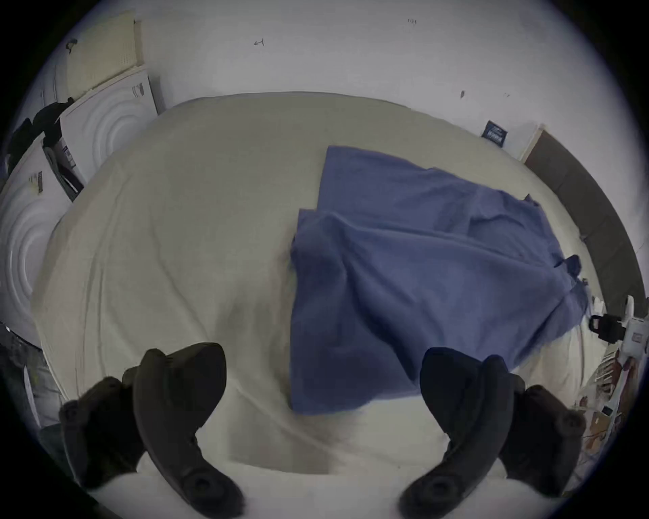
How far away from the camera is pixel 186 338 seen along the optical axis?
0.127 metres

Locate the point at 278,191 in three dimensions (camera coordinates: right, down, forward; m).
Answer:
(-0.056, -0.084, 0.218)

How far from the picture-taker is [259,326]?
5.56 inches

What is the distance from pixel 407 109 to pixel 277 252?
0.913 meters

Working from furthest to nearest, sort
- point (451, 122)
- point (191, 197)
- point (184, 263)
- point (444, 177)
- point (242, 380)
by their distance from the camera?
point (451, 122)
point (444, 177)
point (191, 197)
point (184, 263)
point (242, 380)

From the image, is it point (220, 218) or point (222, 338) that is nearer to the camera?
point (222, 338)

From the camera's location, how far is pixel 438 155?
33.8 cm

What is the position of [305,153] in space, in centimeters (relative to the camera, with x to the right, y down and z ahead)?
(-3.1, -16.8, 26.9)

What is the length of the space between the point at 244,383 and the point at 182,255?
140 millimetres

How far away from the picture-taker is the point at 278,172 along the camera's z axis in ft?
0.781

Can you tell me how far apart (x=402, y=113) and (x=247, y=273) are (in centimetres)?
76.8

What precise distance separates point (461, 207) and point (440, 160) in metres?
0.171

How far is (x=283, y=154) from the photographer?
26.3 centimetres

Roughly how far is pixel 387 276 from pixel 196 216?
223 millimetres

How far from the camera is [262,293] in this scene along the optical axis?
0.155 m

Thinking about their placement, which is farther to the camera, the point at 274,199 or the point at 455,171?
the point at 455,171

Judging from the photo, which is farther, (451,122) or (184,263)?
(451,122)

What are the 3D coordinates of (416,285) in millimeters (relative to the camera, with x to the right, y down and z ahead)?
(90, 25, 174)

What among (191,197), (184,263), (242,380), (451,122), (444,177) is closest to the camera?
(242,380)

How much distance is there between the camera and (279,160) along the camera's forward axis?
254mm

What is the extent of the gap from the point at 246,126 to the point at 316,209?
1.045 ft

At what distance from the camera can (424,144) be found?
360 millimetres

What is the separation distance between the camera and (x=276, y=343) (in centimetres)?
13.7
